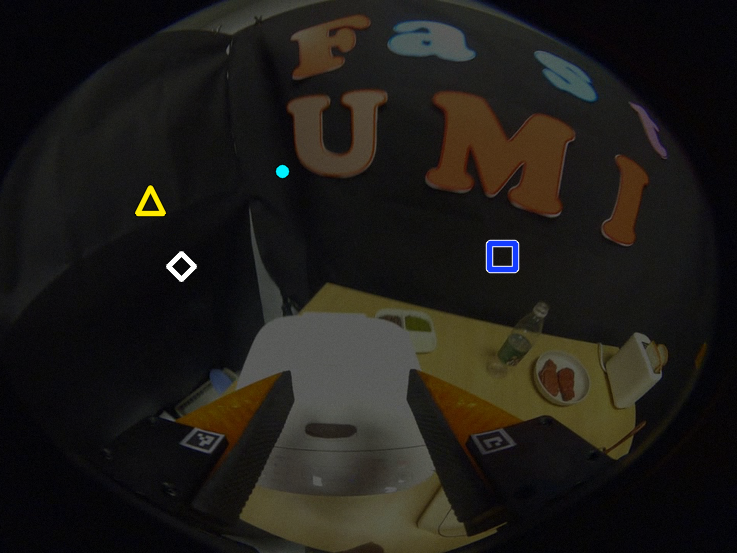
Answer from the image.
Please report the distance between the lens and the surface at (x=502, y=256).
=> 54.5 cm
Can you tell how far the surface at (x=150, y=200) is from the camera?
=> 41.0 cm
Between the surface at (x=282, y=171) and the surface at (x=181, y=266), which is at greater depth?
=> The surface at (x=282, y=171)
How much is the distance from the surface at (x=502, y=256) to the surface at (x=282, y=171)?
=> 71.9 cm
